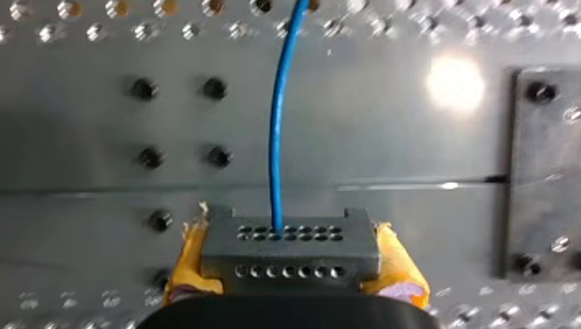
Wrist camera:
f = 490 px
> How far is the surface at (321, 137) from where the picture was taken? Use centimetres.
22.2 centimeters.
> How far back from the lens is the surface at (464, 204)? Use centimetres.
23.1 centimeters.
> Estimate, in the real 3D scene, the distance from the surface at (86, 196) to the surface at (152, 277). Use centimetres.
4.9 centimeters.
> Is the surface at (519, 33) less than 48 centimeters from the camera? (Y/N)
Y.
> So how far is the surface at (519, 33) from the surface at (306, 321)? Use centimetres.
18.6 centimeters.
> Estimate the distance between the camera and the surface at (86, 196). Use centimetres.
22.5 centimeters.
